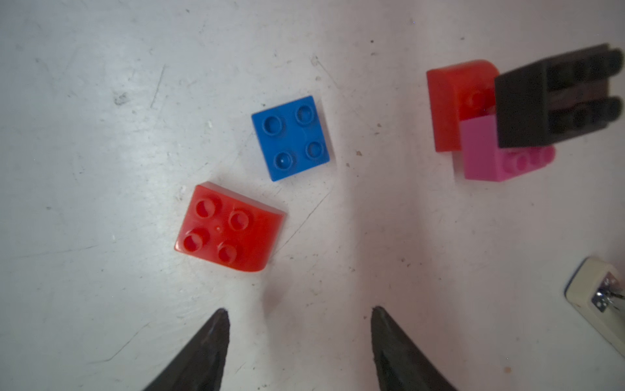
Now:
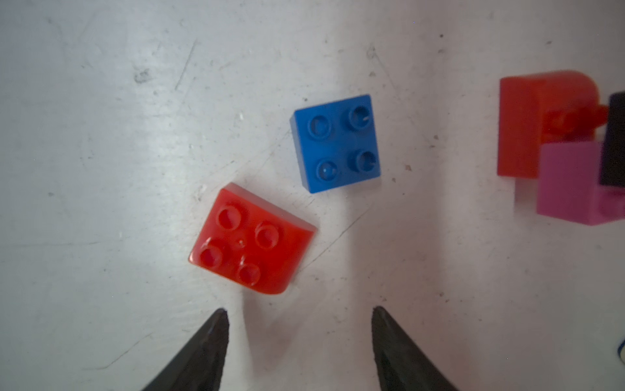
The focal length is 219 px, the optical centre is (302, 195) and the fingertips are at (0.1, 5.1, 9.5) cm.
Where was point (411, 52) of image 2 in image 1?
[348, 57]
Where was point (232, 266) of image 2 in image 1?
[212, 249]
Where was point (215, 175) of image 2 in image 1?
[193, 176]
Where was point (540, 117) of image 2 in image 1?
[456, 100]
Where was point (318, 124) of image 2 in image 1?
[272, 123]
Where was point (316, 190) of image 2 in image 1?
[277, 178]
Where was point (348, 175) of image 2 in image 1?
[301, 163]
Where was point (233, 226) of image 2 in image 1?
[209, 215]
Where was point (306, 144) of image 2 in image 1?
[264, 140]
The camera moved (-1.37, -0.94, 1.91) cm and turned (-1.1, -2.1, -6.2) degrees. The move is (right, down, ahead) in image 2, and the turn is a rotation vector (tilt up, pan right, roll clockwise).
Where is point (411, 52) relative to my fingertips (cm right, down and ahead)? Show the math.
Match in image 1: (348, 57)
Lens distortion: small
Corrected for the turn = (348, 57) rotated by (1.1, 2.1, 6.2) degrees = (372, 56)
Shift in x = 372 - 411 = -39 px
Pixels from centre = 372 - 302 = 70 px
Depth = (focal length · move right - pixels from centre · move ahead) / shift = (219 · (-1.37) - 70 · 1.91) / (-39) = (-300.03 - 133.7) / (-39) = -433.73 / (-39) = 11.1 cm
Right of the camera ≈ 5.5 cm
Down from the camera ≈ -6.8 cm
From the fingertips = (right, down, depth) - fingertips = (5.5, -6.8, 11.1) - (0.1, 5.1, 9.5) = (5.4, -11.9, 1.6) cm
Is that point where the fingertips would close? no
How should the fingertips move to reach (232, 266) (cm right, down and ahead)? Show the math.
Match in image 1: (212, 249)
Lens distortion: small
Corrected for the turn = (212, 249) rotated by (1.1, 2.1, 6.2) degrees = (217, 234)
Shift in y = 234 - 266 = -32 px
Pixels from centre = 234 - 195 = 39 px
Depth = (focal length · move down - pixels from centre · move ahead) / shift = (219 · (-0.94) - 39 · 1.91) / (-32) = (-205.86 - 74.49) / (-32) = -280.35 / (-32) = 8.8 cm
Right of the camera = (x - centre x) · depth / focal length = (232 - 302) · 8.8 / 219 = -2.8 cm
Down from the camera = (y - centre y) · depth / focal length = (266 - 195) · 8.8 / 219 = 2.9 cm
From the fingertips = (right, down, depth) - fingertips = (-2.8, 2.9, 8.8) - (0.1, 5.1, 9.5) = (-2.9, -2.2, -0.7) cm
Is that point where the fingertips would close? no
